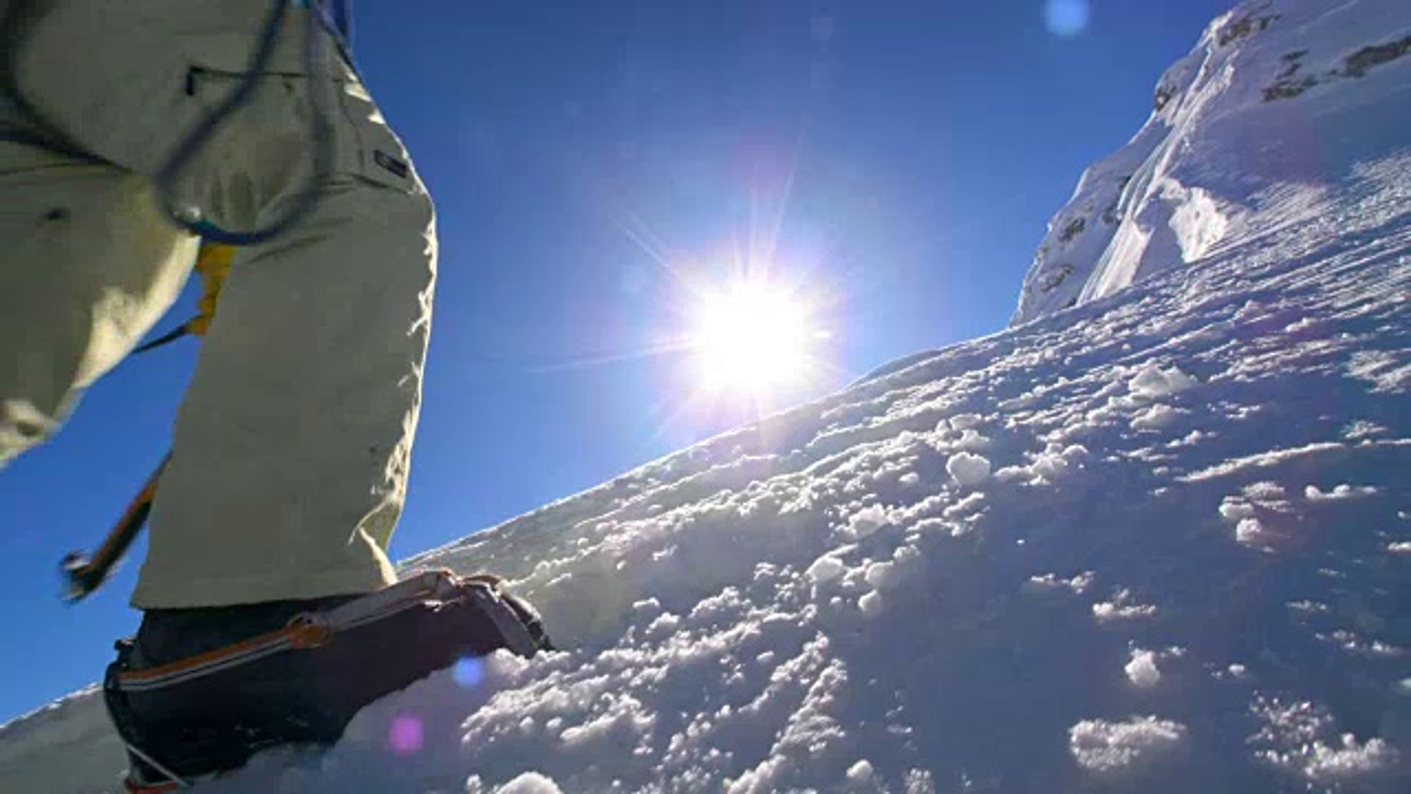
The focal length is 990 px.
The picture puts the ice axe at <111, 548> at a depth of 39 inches.
